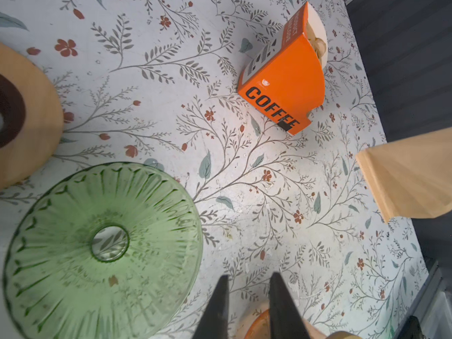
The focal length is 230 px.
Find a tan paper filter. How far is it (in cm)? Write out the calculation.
Pixel: (427, 172)
Edge pixels: (426, 133), (446, 212)
Apparent span = sqrt((446 - 426)^2 + (212 - 133)^2) = 81 px
Real span: about 7.1 cm
Distance = focal length * real span / apparent span = 230 * 7.1 / 81 = 20.2 cm
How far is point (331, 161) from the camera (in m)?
0.404
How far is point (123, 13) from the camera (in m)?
0.238
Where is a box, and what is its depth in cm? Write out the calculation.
Pixel: (281, 83)
Edge pixels: (268, 43), (324, 95)
Apparent span = sqrt((324 - 268)^2 + (95 - 43)^2) = 76 px
Real span: about 8.9 cm
Distance = focal length * real span / apparent span = 230 * 8.9 / 76 = 26.9 cm
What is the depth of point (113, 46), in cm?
22.6
